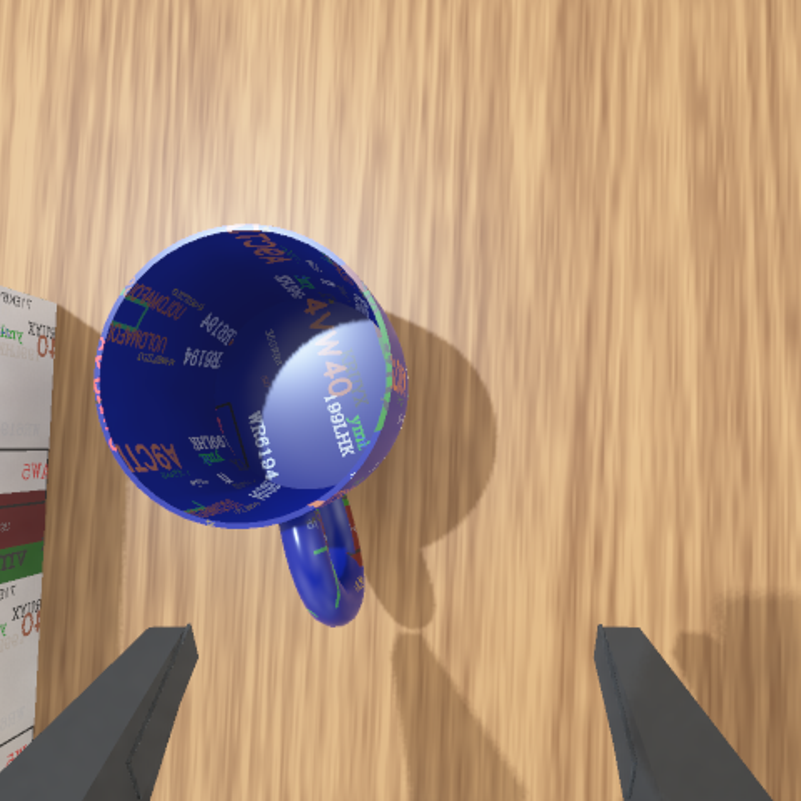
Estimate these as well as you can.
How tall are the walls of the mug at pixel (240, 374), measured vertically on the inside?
approximately 5.5 cm
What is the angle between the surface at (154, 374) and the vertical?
approximately 3°
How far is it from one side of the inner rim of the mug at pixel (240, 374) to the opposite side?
approximately 6.7 cm
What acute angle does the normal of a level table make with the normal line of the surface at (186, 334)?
approximately 85°
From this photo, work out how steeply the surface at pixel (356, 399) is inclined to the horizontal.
approximately 0°
